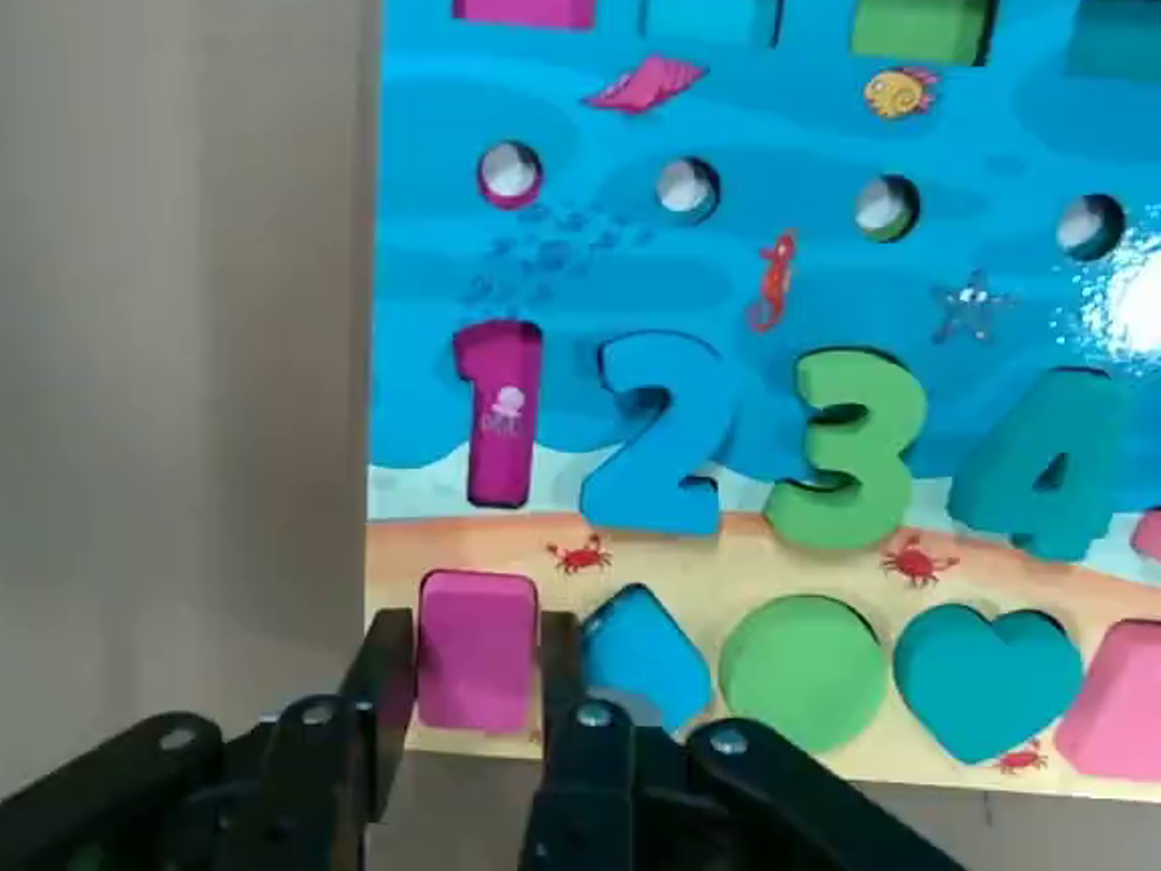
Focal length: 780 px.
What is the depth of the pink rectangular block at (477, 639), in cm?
16.2
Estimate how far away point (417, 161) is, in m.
0.151
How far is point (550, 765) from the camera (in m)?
0.097
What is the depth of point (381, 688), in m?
0.122
